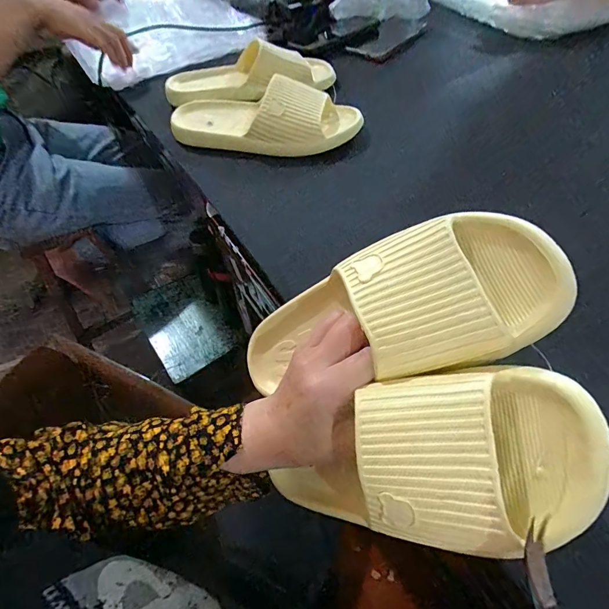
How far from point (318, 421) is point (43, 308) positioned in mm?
1586

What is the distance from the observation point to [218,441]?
0.29m

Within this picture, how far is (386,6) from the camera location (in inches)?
29.20

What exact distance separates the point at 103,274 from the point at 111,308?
155 mm

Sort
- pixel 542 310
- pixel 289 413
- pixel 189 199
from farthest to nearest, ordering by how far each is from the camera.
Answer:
pixel 189 199 > pixel 289 413 > pixel 542 310

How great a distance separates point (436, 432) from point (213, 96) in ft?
1.85

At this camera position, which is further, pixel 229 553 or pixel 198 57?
pixel 198 57

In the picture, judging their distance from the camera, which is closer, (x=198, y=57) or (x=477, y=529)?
(x=477, y=529)

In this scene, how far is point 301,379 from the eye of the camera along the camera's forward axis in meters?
0.26

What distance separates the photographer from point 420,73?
64.0cm

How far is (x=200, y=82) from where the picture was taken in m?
0.62

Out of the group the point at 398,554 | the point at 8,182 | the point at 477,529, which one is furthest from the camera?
the point at 8,182

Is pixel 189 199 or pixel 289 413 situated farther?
pixel 189 199

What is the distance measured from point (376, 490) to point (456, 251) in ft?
0.49

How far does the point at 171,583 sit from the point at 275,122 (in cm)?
47.3

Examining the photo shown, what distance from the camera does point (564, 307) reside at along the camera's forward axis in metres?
0.23

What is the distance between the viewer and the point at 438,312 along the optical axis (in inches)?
9.28

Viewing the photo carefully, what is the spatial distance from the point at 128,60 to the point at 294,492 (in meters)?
0.75

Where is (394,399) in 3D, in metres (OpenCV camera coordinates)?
(0.053, 0.056, 0.230)

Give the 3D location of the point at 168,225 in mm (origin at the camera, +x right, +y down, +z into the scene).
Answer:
(-367, -212, 1061)

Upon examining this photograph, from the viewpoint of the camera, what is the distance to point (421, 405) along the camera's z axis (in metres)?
0.22

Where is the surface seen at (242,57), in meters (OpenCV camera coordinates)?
(-0.097, -0.384, 0.612)

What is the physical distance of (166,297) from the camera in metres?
1.07
